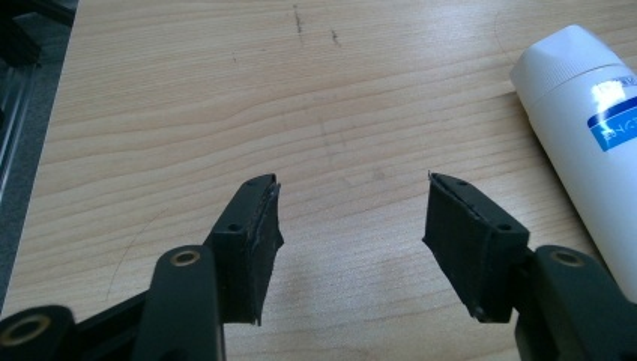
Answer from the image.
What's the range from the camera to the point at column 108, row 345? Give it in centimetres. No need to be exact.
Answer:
6 centimetres
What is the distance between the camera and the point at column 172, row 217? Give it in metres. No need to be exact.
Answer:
0.15 metres
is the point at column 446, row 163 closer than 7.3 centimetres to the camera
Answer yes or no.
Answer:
no
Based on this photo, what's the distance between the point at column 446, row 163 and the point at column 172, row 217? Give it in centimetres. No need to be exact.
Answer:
13 centimetres
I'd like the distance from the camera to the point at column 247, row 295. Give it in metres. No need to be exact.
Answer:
0.07 metres
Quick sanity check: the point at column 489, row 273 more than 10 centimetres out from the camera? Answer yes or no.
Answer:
no
